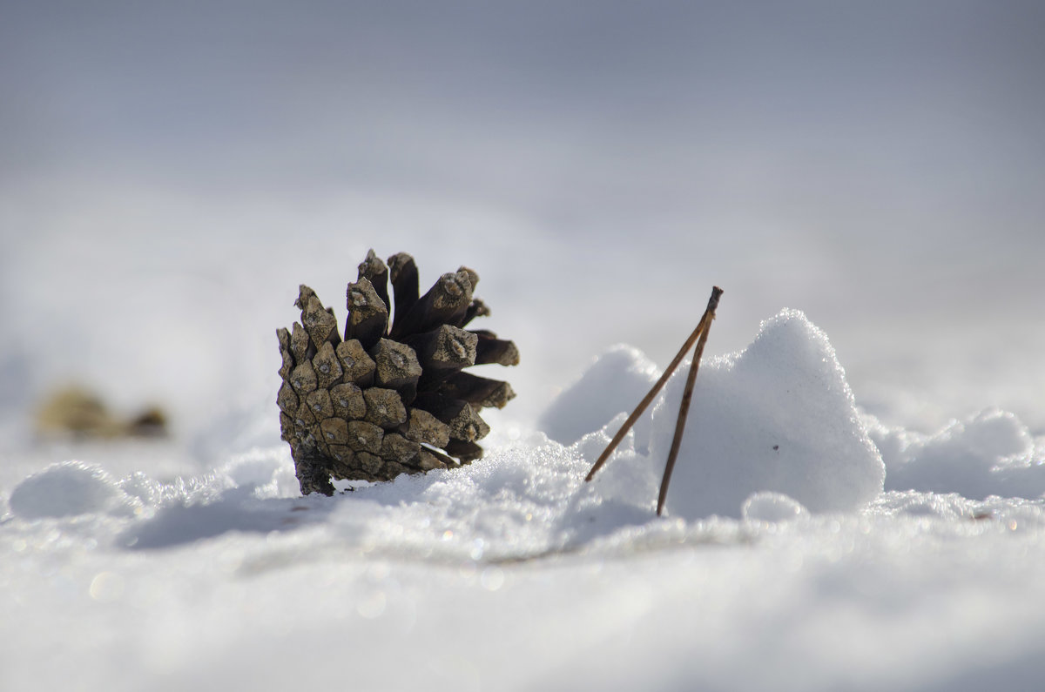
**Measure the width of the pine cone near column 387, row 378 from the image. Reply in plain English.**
Around 1.7 inches across.

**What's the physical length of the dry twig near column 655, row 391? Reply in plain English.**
1.4 inches, roughly.

